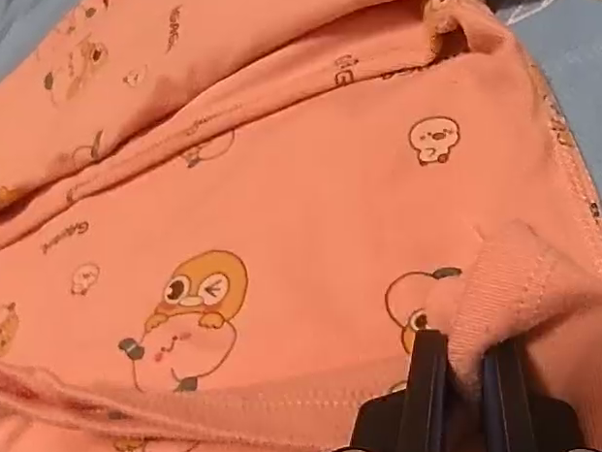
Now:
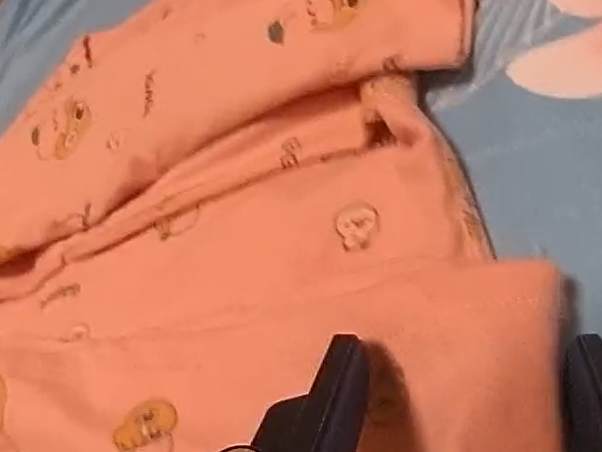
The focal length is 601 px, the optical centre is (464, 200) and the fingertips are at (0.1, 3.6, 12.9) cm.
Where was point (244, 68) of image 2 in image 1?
out of view
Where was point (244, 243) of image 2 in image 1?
[294, 162]
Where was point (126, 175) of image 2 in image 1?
[148, 99]
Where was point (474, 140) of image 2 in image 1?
[552, 51]
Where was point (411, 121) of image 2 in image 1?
[492, 27]
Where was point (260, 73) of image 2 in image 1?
out of view
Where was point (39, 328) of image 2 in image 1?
[40, 274]
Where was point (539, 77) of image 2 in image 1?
out of view
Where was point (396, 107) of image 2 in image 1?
[475, 14]
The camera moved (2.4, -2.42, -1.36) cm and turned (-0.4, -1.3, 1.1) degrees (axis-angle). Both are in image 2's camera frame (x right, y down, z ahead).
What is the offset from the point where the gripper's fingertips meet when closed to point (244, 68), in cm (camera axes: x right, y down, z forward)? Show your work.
Match in image 1: out of view, so can't triangulate
Estimated depth ≈ 21.5 cm
Right of the camera ≈ -8.4 cm
Down from the camera ≈ -5.1 cm
Offset = (right, down, depth) - fingertips = (-8.4, -5.1, 21.5) - (0.1, 3.6, 12.9) = (-8.5, -8.7, 8.6) cm
Between the fingers? no
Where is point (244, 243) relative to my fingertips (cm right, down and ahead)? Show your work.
Match in image 1: (294, 162)
Lens distortion: small
Corrected for the turn = (294, 162) rotated by (0.4, 1.3, -1.1) degrees = (308, 161)
Parallax in y = 161 - 243 = -82 px
Pixels from centre = 161 - 200 = -39 px
Depth = (focal length · move down - pixels from centre · move ahead) / parallax = (601 · (-2.42) - (-39) · (-1.36)) / (-82) = (-1454.42 - 53.04) / (-82) = -1507.46 / (-82) = 18.4 cm
Right of the camera ≈ -7.1 cm
Down from the camera ≈ 1.4 cm
Offset = (right, down, depth) - fingertips = (-7.1, 1.4, 18.4) - (0.1, 3.6, 12.9) = (-7.2, -2.2, 5.5) cm
Between the fingers? no
